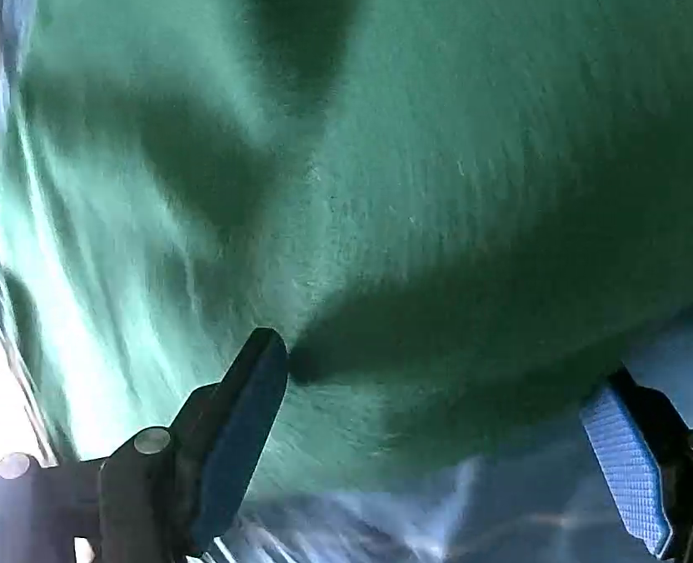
### Along the viewing direction, how far away is point (185,438)?
Around 9 cm

### which of point (126,459) and point (251,153) does the camera see from farther away
Point (251,153)

### Which of point (269,163) and point (461,97) is the camera farther from?
Point (269,163)

### Next, the distance between point (461,97) and point (251,153).
Around 6 cm

### Say the depth of point (650,47).
Around 8 cm

